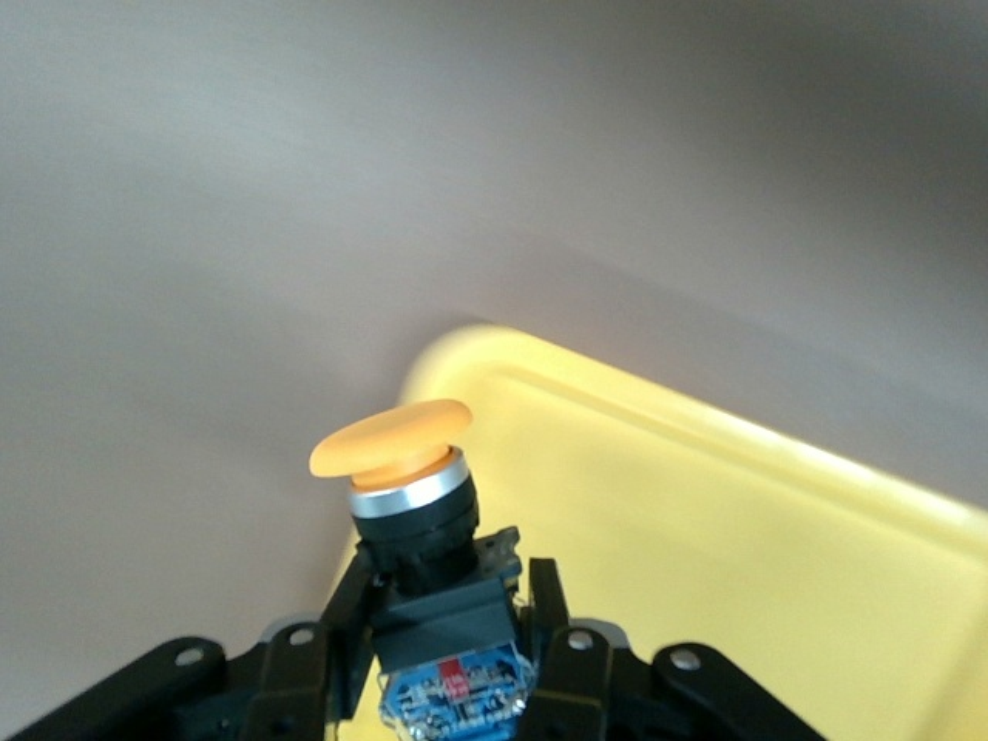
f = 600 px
Input: what depth is the yellow-capped button at column 395, row 446 at
Output: 12.8 cm
Input: Estimate the actual length of the yellow-capped button at column 395, row 446.
Output: 3.6 cm
Input: For this image, determine the depth of the yellow tray at column 690, row 524.
Output: 29.2 cm
Input: How much distance lies between the yellow-capped button at column 395, row 446 and the yellow tray at column 690, row 524, point to point?
Output: 21.0 cm
